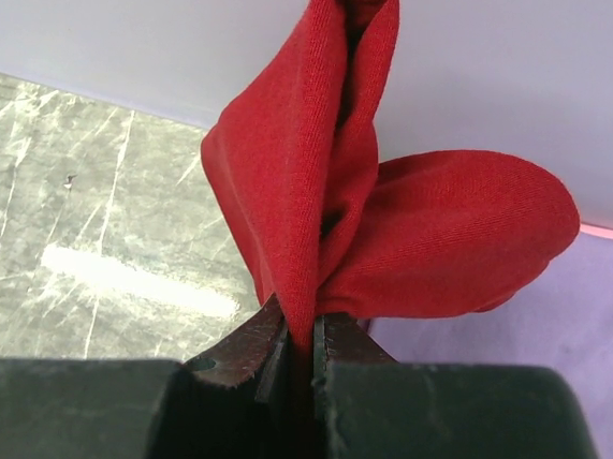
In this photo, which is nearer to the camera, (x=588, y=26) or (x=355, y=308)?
(x=355, y=308)

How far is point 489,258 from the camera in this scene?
5.69 inches

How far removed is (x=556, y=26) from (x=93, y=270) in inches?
15.88

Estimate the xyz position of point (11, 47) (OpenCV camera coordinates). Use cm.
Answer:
(-26.7, -16.5, 39.0)

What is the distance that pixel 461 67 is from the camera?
0.775ft

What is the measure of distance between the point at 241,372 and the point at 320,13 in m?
0.086

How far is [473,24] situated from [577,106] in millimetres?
88

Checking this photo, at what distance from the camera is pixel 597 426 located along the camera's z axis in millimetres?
334

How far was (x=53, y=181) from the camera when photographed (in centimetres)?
42.4

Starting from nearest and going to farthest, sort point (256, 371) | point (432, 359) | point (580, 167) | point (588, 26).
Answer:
point (256, 371) → point (588, 26) → point (580, 167) → point (432, 359)

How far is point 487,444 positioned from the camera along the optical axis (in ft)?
0.096

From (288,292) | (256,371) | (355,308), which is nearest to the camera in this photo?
(256,371)

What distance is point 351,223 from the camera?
0.390 ft

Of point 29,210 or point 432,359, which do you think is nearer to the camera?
point 432,359

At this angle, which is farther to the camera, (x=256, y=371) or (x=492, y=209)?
(x=492, y=209)

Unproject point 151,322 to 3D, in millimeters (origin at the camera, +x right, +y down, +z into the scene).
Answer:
(-142, 85, 390)

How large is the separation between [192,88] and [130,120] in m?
0.111

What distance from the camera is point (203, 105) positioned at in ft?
1.273

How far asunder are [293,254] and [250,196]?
0.038 m

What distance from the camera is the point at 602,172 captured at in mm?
296

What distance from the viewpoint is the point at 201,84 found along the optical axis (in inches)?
13.77

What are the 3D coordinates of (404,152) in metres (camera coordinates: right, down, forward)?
(0.084, -0.066, 0.361)

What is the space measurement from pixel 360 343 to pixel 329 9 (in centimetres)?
8.1
